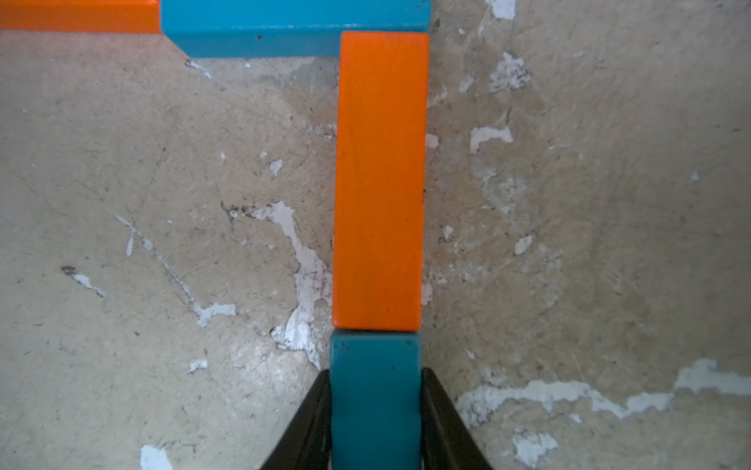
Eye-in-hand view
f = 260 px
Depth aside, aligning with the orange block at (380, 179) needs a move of zero centimetres right and six centimetres up.
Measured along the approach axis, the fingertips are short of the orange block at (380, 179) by two centimetres.
